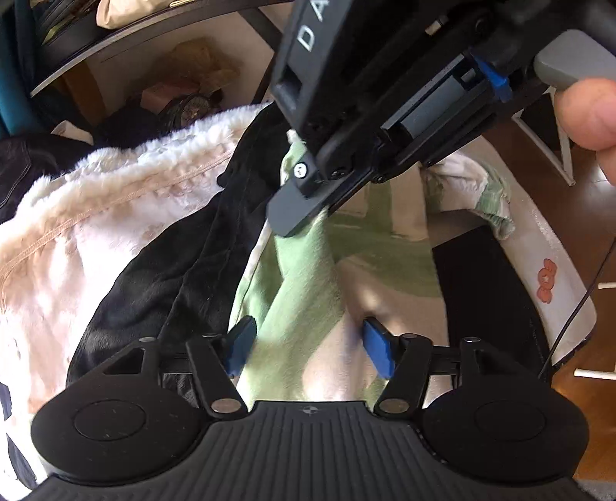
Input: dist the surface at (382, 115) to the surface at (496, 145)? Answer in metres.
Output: It comes to 1.463 m.
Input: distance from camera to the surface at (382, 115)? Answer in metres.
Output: 0.065 m from the camera.
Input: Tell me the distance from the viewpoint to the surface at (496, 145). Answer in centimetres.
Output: Looks like 111.1 cm.
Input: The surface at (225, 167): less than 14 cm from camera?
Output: No
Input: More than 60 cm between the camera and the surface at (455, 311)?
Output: No
